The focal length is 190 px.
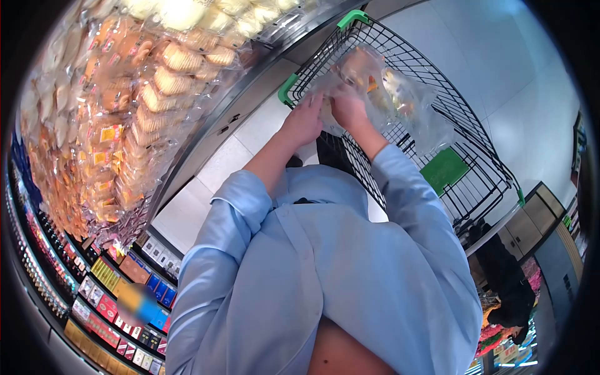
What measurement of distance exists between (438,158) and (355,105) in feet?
1.680

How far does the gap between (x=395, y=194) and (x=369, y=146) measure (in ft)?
0.429

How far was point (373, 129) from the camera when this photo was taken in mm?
421

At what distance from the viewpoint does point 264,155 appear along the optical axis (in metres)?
0.370

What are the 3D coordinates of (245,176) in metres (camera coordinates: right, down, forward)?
(-0.090, -0.032, 0.321)

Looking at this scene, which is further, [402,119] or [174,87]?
[402,119]

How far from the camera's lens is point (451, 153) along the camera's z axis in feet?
1.969

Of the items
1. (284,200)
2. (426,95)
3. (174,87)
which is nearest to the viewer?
(174,87)

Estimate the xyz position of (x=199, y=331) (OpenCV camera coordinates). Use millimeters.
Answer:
(-119, 165, 166)

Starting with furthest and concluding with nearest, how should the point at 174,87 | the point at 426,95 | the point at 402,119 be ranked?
the point at 402,119 → the point at 426,95 → the point at 174,87

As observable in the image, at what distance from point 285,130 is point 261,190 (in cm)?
15.8

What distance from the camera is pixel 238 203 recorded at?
287 mm

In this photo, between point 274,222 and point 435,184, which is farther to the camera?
point 435,184

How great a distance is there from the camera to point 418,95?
51.6 cm

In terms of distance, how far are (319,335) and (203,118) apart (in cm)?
67.8

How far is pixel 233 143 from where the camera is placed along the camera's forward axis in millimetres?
1393

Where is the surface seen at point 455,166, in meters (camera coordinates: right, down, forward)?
(0.631, -0.114, 0.575)

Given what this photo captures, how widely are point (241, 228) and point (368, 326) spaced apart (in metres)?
0.229

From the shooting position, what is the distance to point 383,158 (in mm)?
390

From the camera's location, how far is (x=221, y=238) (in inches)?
9.90

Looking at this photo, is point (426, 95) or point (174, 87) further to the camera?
point (426, 95)

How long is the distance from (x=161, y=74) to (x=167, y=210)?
6.861 feet

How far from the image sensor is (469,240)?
57.66 inches
